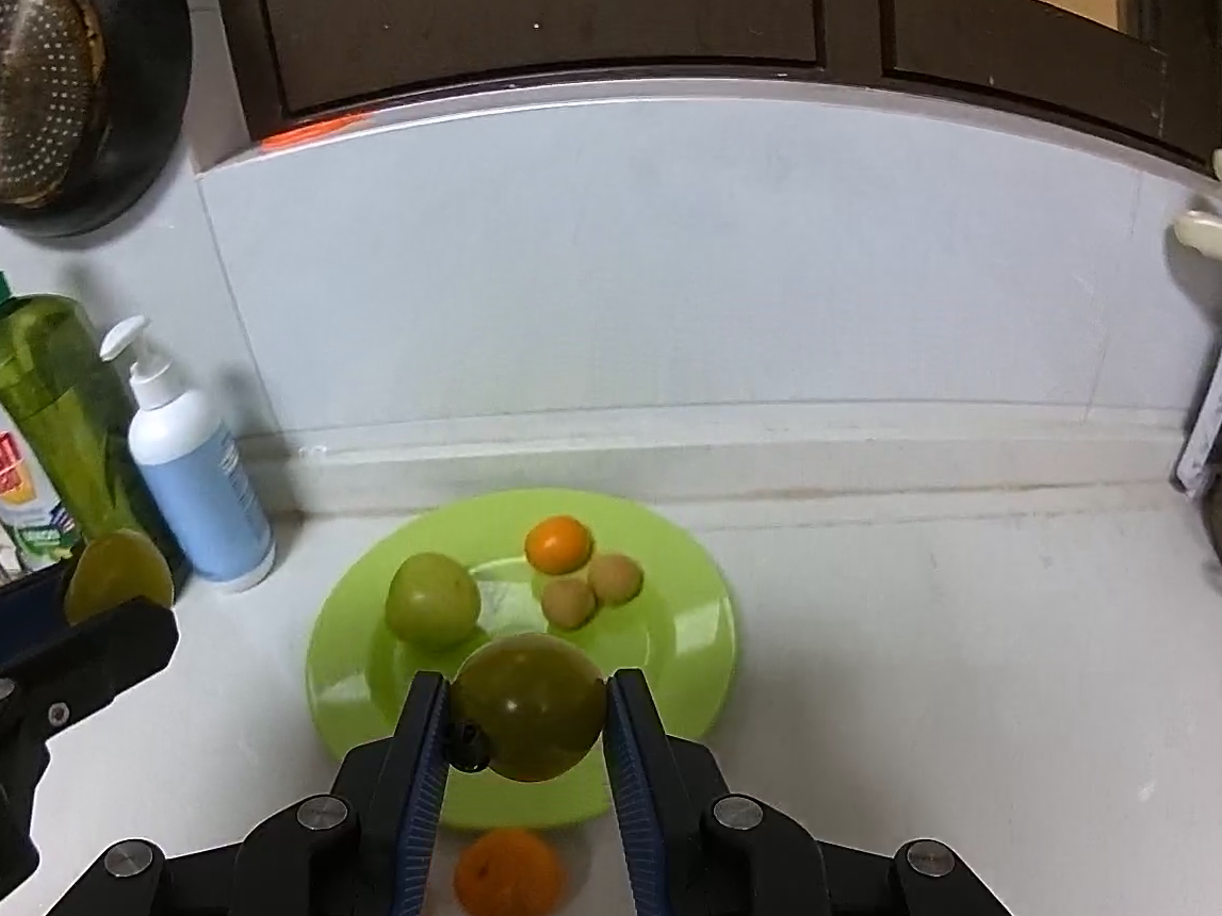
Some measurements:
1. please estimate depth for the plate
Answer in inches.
12.7 inches
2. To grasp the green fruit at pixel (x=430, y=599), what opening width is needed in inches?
1.8 inches
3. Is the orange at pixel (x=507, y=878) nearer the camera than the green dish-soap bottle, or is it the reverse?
the orange
